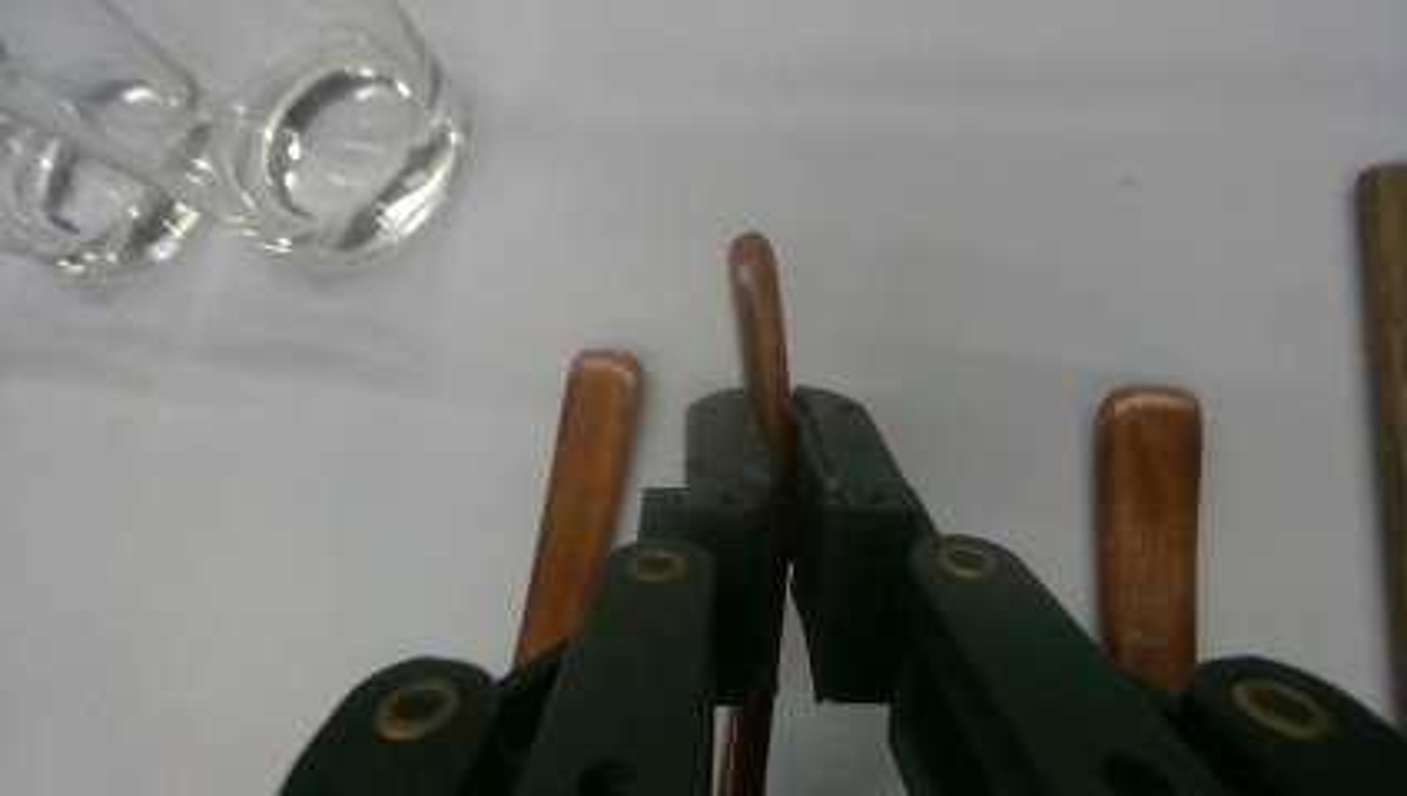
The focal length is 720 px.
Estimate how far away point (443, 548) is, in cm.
15.4
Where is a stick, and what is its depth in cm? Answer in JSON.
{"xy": [592, 429], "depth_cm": 14.6}
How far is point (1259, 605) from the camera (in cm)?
11.7
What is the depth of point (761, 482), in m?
0.083
